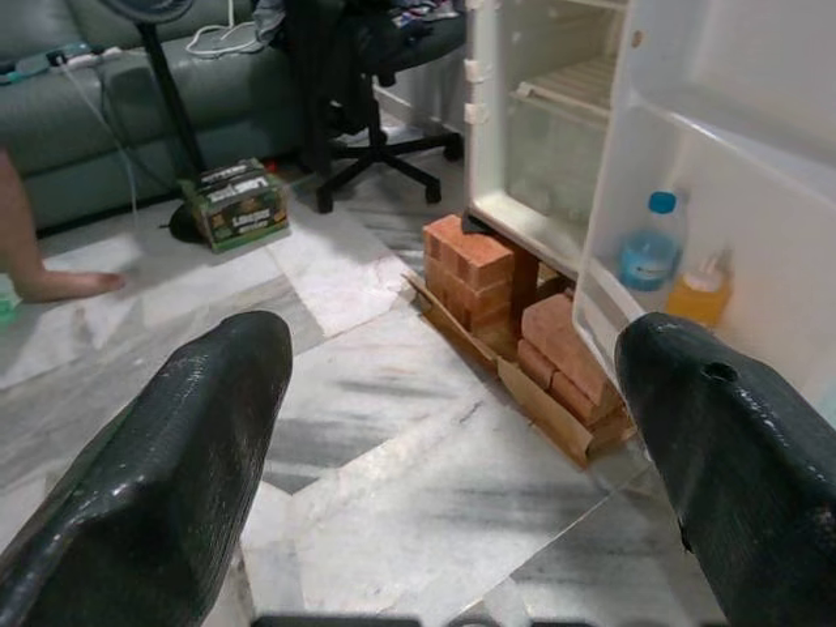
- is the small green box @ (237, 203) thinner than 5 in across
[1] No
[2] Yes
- 1
